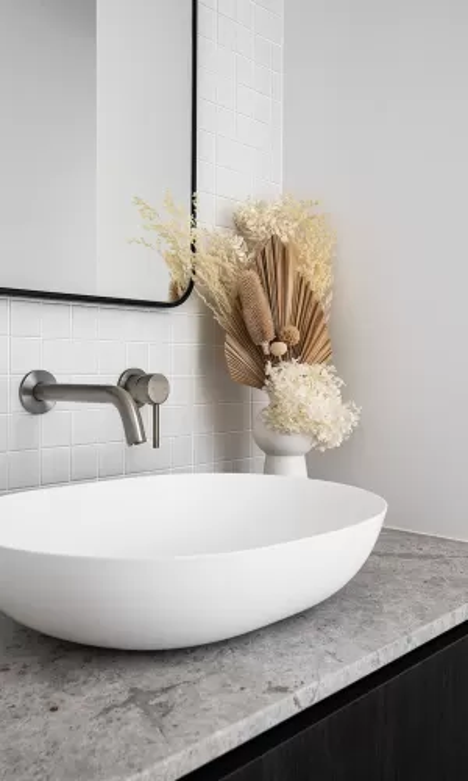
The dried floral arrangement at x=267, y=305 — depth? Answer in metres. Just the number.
1.98
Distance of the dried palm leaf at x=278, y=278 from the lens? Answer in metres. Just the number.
2.02
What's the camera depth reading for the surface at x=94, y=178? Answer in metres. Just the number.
1.86
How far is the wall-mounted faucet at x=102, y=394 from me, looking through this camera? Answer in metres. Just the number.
1.71
